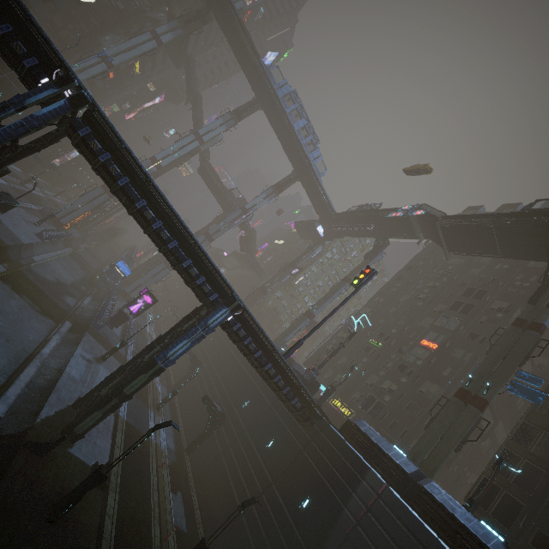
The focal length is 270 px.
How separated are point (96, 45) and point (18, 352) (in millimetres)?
60152

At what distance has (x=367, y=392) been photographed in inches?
1318

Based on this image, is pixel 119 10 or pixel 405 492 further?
pixel 119 10

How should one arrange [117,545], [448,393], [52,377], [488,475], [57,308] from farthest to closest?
[448,393]
[57,308]
[488,475]
[52,377]
[117,545]

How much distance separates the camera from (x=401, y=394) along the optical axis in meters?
31.6

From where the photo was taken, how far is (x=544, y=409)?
77.2ft

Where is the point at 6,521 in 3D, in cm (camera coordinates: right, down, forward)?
(-974, 899, 997)

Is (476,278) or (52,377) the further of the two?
(476,278)

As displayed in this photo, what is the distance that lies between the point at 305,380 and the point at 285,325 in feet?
162

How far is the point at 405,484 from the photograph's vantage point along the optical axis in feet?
54.5

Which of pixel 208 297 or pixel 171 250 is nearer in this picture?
pixel 171 250

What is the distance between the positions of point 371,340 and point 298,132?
39.0 meters

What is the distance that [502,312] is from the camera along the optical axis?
113 feet

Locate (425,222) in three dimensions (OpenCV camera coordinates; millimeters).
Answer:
(21339, -7314, 38688)

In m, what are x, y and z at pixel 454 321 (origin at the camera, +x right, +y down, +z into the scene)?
(23.24, 6.05, 35.50)

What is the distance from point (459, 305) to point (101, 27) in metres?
75.9

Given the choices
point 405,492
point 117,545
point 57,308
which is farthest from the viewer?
point 57,308

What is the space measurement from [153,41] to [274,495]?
62.4 metres

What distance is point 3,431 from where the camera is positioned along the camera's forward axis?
13.2 meters

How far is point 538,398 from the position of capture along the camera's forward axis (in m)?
20.9

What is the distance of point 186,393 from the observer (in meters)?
36.2

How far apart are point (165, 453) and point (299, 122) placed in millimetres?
53411

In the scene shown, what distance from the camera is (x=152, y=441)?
22.9 meters
